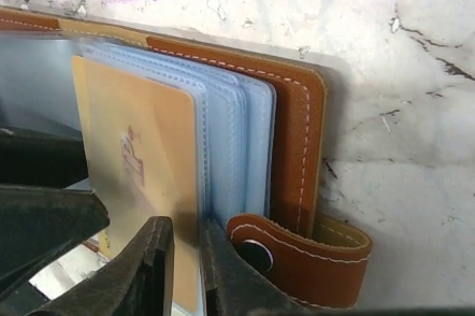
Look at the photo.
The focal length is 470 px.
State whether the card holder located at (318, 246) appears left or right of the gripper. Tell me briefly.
The card holder located at (318, 246)? right.
